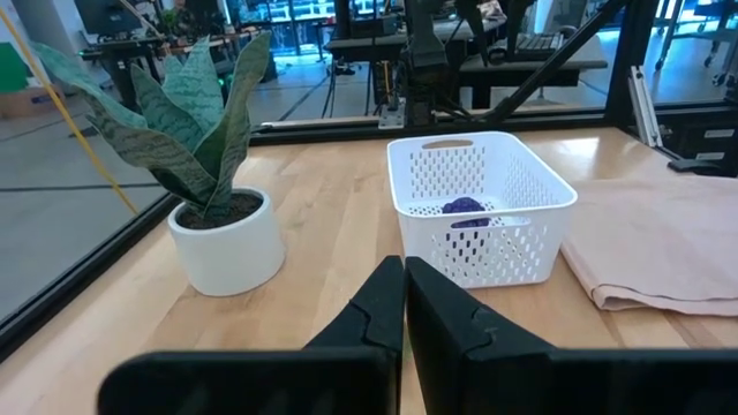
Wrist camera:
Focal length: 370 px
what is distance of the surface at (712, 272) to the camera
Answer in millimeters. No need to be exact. Roughly 321mm
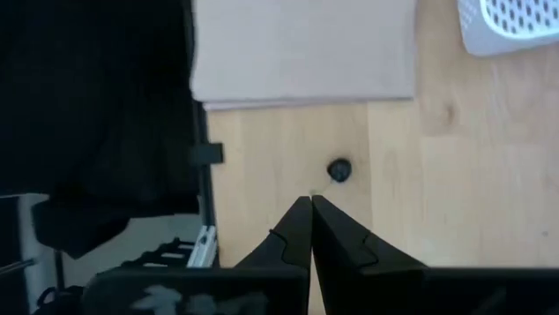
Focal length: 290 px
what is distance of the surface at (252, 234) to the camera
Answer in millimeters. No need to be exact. Roughly 332mm
